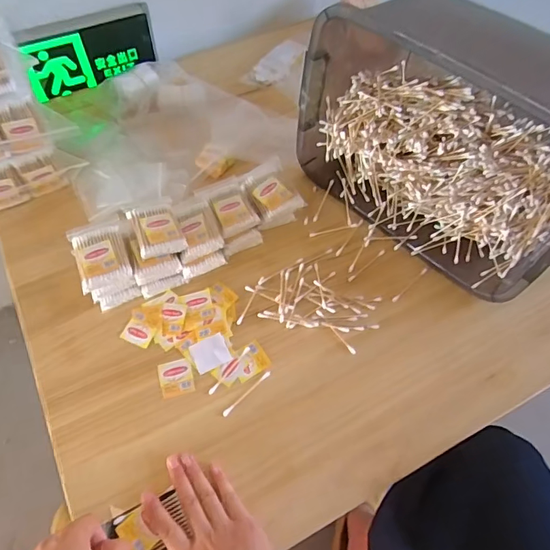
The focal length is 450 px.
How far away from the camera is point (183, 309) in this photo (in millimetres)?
583

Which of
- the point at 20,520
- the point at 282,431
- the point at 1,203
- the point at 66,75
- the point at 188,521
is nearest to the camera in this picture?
the point at 188,521

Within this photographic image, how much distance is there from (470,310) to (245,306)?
0.942ft

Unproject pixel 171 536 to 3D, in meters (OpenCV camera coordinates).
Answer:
(-0.102, 0.257, 0.446)

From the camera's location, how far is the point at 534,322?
0.591m

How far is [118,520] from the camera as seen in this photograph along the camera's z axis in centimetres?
46.4

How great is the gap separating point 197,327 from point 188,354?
0.117ft

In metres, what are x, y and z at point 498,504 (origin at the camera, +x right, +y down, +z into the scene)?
(0.240, 0.246, 0.485)

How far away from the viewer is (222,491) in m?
0.471

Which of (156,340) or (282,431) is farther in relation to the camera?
(156,340)

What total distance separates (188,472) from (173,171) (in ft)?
1.379

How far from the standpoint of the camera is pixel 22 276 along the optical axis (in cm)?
60.5

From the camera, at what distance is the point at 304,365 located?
546mm

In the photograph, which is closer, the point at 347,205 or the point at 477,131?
the point at 477,131

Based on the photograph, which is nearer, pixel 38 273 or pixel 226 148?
pixel 38 273

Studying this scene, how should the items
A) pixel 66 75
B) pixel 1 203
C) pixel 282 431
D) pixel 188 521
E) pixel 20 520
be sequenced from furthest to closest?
pixel 20 520 → pixel 66 75 → pixel 1 203 → pixel 282 431 → pixel 188 521

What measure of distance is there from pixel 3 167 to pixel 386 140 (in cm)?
52.4

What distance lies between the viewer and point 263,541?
1.440ft

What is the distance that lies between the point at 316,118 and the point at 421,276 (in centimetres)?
27.2

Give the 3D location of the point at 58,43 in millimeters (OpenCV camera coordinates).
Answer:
(-339, -362, 707)

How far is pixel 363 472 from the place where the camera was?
19.33 inches

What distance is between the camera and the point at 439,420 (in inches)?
20.46

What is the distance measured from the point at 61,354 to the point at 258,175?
345 mm
